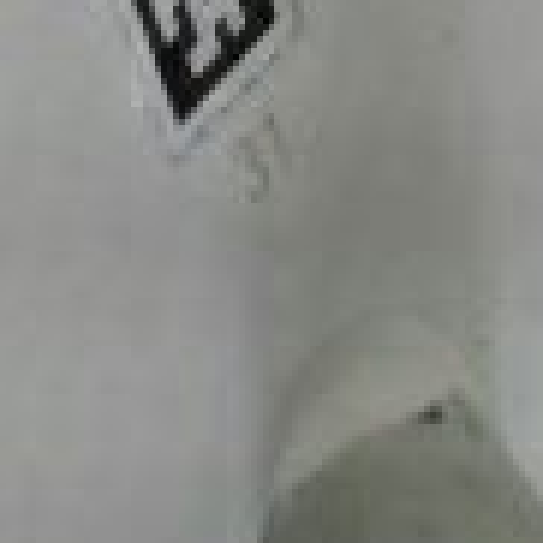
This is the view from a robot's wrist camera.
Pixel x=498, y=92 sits 16 centimeters from the camera.
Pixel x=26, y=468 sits 17 centimeters from the camera.
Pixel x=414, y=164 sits 16 centimeters from the camera.
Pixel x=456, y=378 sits 15 centimeters from the camera.
